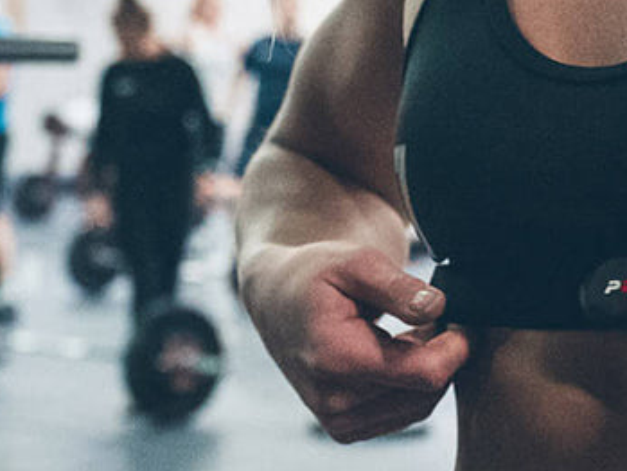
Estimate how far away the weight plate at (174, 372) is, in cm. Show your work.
Opposite edges: (174, 301), (174, 427)
Real size ≈ 37.4 cm
Apparent size = 427 - 301 = 126 px
Focal length ≈ 1910 px
Distance from the camera = focal length × real size / apparent size = 1910 × 37.4 / 126 = 566.9 cm
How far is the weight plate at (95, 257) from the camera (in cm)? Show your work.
Opposite edges: (95, 226), (95, 296)
Real size ≈ 31.3 cm
Apparent size = 296 - 226 = 70 px
Distance from the camera = focal length × real size / apparent size = 1910 × 31.3 / 70 = 854.0 cm
